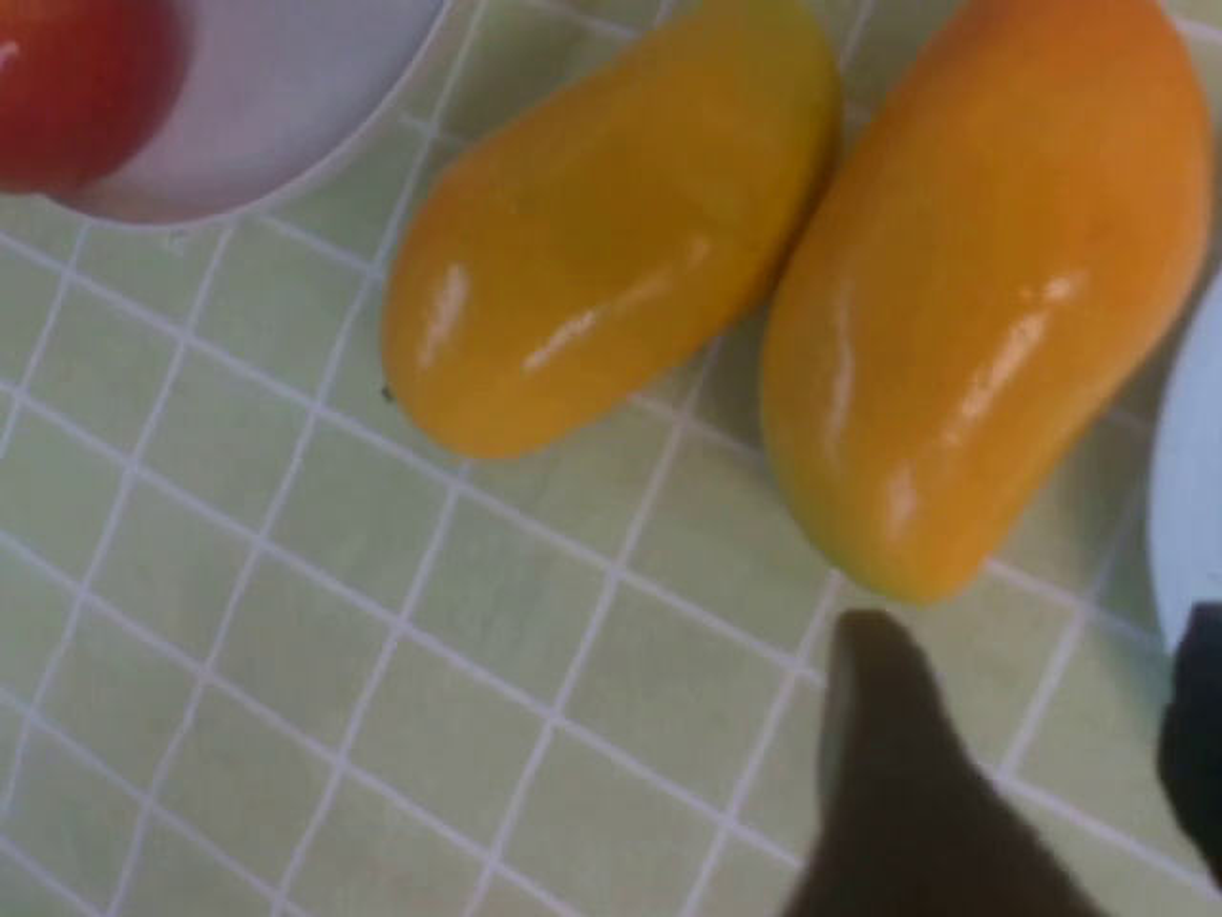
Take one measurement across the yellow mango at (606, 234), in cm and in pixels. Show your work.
True span ≈ 11.7 cm
Opposite edges: (388, 380), (836, 81)
Span in the image = sqrt((836 - 388)^2 + (380 - 81)^2) = 539 px
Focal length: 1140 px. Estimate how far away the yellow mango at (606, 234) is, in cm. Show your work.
Depth = focal length * true span / span in the image = 1140 * 11.7 / 539 = 24.7 cm
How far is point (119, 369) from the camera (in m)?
0.328
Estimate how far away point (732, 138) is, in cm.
23.2
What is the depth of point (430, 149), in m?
0.300
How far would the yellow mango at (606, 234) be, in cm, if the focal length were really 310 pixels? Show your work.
Depth = focal length * true span / span in the image = 310 * 11.7 / 539 = 6.7 cm
